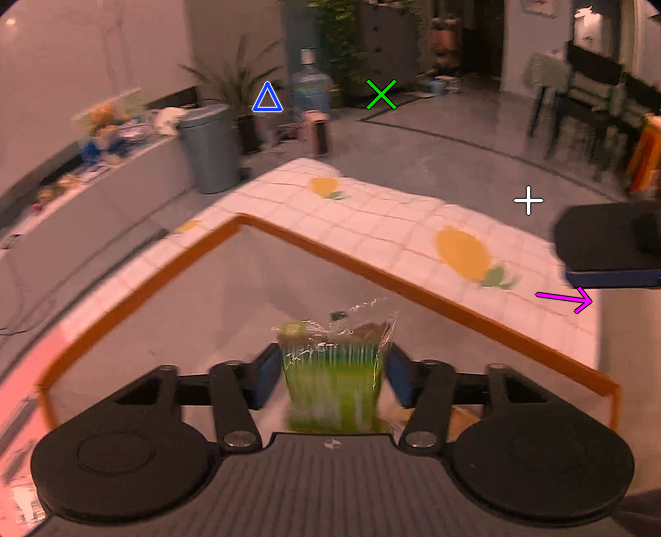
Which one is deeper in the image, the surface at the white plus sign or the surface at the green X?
The surface at the green X

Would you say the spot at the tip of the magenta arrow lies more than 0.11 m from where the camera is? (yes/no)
Yes

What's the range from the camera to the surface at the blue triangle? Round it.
1.8 m

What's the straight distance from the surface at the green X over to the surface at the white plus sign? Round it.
2.1 m

